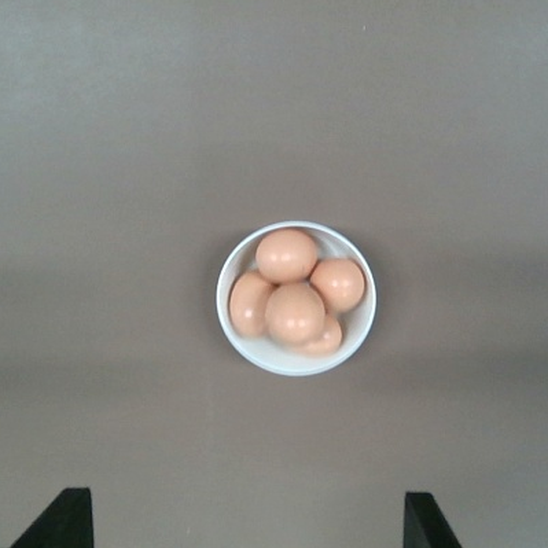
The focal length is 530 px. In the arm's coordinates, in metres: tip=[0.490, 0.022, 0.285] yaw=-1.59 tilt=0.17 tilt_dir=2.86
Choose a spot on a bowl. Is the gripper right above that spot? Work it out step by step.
Bowl: pixel (271, 356)
Going straight down, the gripper lands at: (282, 307)
Error right in the image ≈ -0.011 m
Error up in the image ≈ -0.048 m
Image right, in the arm's axes = (cos(yaw), sin(yaw)) = (cos(-1.59), sin(-1.59)) = (-0.019, -1.000)
Image up, in the arm's axes = (-sin(yaw), cos(yaw)) = (1.000, -0.019)
Move = error right × image right + error up × image up = -0.011 × (-0.019, -1.000) + (-0.048) × (1.000, -0.019) = (-0.048, 0.012) m
Target = tip + move = (0.490, 0.022) + (-0.048, 0.012) = (0.442, 0.034) m
Distance to move = √((-0.048)² + 0.012²) = 0.049 m
Lined up (within 0.02 m)? 0.049 ≥ 0.02, so no
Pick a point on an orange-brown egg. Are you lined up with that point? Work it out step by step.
Orange-brown egg: pixel (252, 290)
Going straight down, the gripper lands at: (282, 307)
Error right in the image ≈ -0.024 m
Error up in the image ≈ 0.007 m
Image right, in the arm's axes = (cos(yaw), sin(yaw)) = (cos(-1.59), sin(-1.59)) = (-0.019, -1.000)
Image up, in the arm's axes = (-sin(yaw), cos(yaw)) = (1.000, -0.019)
Move = error right × image right + error up × image up = -0.024 × (-0.019, -1.000) + 0.007 × (1.000, -0.019) = (0.007, 0.024) m
Target = tip + move = (0.490, 0.022) + (0.007, 0.024) = (0.497, 0.046) m
Distance to move = √(0.007² + 0.024²) = 0.025 m
Lined up (within 0.02 m)? 0.025 ≥ 0.02, so no
